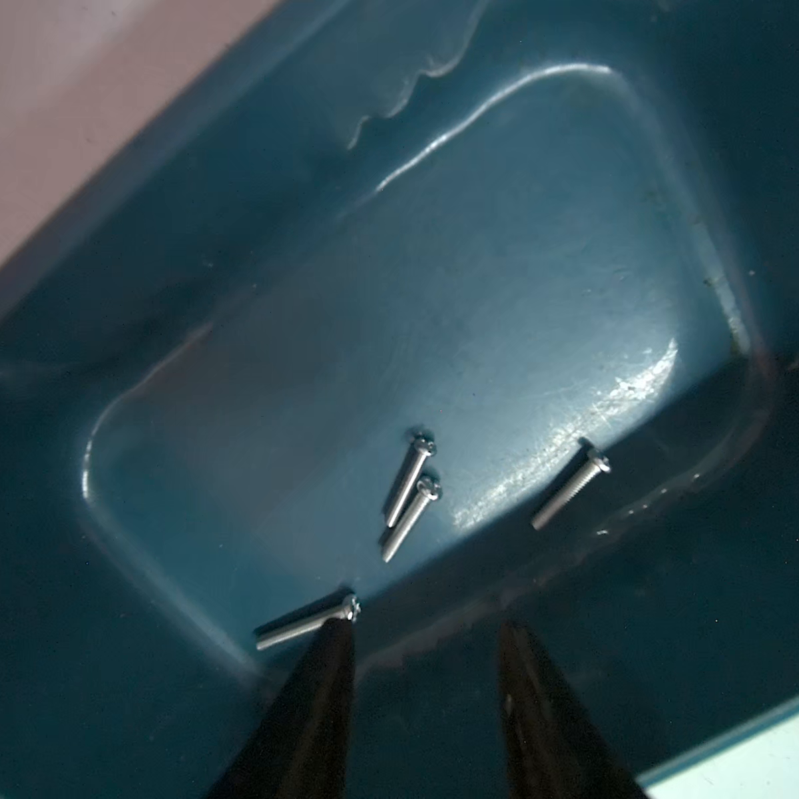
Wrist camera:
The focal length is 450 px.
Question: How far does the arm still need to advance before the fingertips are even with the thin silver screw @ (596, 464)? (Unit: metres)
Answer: 0.064

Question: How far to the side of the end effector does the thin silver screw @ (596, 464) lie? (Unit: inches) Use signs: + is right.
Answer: 2.3

